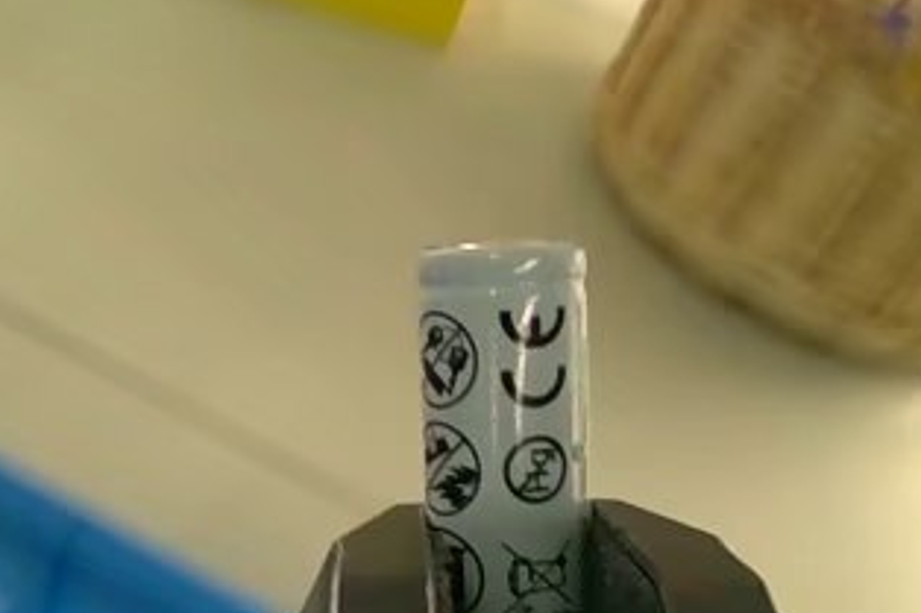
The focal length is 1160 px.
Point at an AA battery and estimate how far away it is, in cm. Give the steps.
Pixel: (503, 306)
Edges: (432, 532), (582, 529)
Apparent size = √((582 - 432)² + (532 - 529)²) = 150 px
Real size ≈ 1.2 cm
Depth = focal length · real size / apparent size = 1160 · 1.2 / 150 = 9.3 cm
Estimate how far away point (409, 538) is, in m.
0.089
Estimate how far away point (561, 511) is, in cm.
9.2
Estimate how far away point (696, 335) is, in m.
0.409
